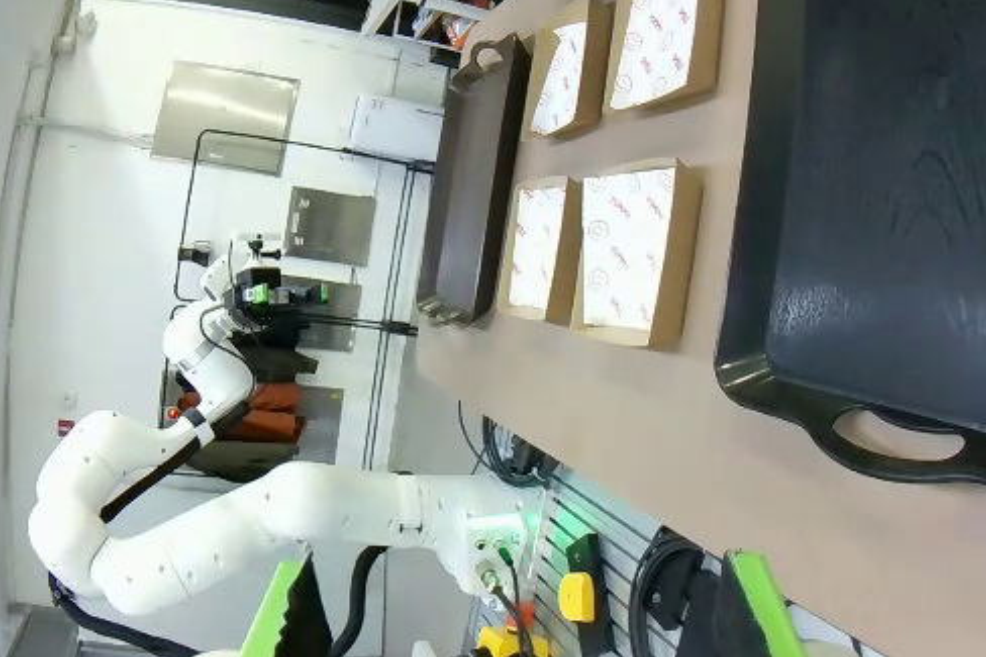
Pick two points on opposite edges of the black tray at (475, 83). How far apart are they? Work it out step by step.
Actual size ≈ 40.8 cm
Opposite edges: (450, 322), (494, 43)
Size in the image = √((494 - 450)² + (322 - 43)²) = 282 px
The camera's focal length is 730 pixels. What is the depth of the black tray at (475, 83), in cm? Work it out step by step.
Distance = focal length × actual size / size in the image = 730 × 40.8 / 282 = 105.6 cm
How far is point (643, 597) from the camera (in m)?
0.764
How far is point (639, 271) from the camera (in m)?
0.576
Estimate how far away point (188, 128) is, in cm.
371.1
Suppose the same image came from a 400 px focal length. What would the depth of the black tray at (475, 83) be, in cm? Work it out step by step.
Distance = focal length × actual size / size in the image = 400 × 40.8 / 282 = 57.9 cm
